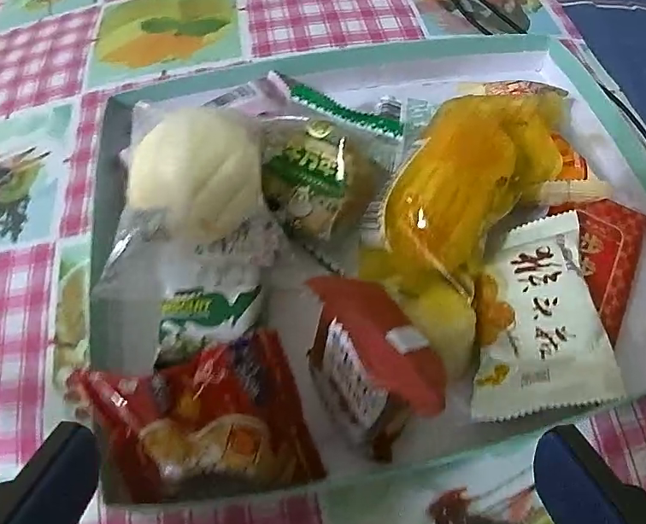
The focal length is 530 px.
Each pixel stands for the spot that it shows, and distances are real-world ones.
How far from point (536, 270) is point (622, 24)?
1.023 ft

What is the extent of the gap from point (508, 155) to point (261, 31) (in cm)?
22.0

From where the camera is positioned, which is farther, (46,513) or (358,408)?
(358,408)

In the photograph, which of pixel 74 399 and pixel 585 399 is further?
pixel 74 399

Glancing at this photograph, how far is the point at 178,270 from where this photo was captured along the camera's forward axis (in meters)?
0.22

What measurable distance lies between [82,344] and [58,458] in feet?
0.53

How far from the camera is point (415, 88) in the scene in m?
0.31

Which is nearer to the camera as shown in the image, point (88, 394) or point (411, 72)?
point (88, 394)

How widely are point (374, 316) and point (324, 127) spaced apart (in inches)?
4.22

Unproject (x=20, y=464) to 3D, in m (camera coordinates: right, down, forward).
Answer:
(-0.138, 0.093, 0.200)

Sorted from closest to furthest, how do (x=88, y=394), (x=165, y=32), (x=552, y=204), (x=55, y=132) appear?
(x=88, y=394)
(x=552, y=204)
(x=55, y=132)
(x=165, y=32)

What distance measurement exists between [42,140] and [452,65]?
0.27 m

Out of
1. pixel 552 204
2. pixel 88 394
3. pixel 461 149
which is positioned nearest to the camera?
pixel 88 394

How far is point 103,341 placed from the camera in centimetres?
21.3

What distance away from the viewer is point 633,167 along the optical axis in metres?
0.26

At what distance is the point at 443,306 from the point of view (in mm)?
196

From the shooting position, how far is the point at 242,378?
6.65 inches

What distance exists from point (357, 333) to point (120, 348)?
124mm

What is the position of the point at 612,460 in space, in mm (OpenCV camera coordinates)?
(127, 86, 193)

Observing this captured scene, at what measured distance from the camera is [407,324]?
16.3 centimetres

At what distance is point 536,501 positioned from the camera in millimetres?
188

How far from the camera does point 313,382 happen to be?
218 mm

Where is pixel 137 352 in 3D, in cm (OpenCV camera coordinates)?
(-8.4, 4.1, 22.5)
